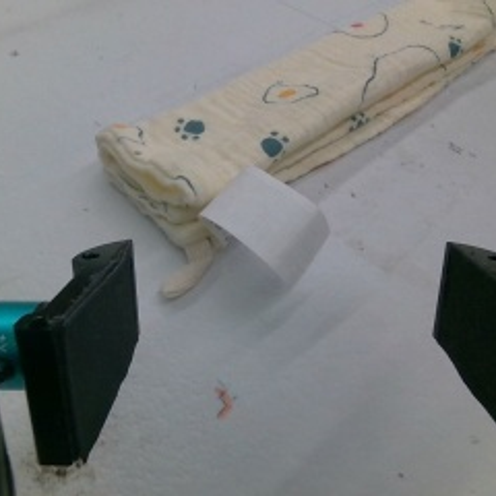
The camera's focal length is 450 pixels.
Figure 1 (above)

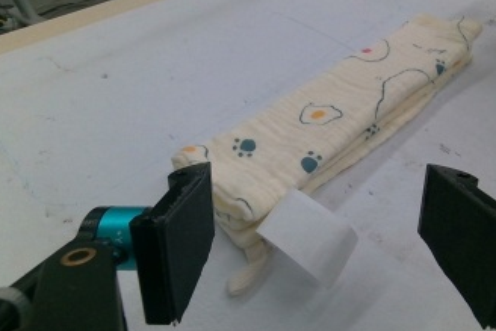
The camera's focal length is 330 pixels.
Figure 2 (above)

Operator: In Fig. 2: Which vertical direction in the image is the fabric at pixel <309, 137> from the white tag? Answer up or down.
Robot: Up.
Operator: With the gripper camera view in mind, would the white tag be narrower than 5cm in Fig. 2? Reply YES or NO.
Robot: YES.
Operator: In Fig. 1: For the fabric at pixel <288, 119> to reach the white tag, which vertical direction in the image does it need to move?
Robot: Down.
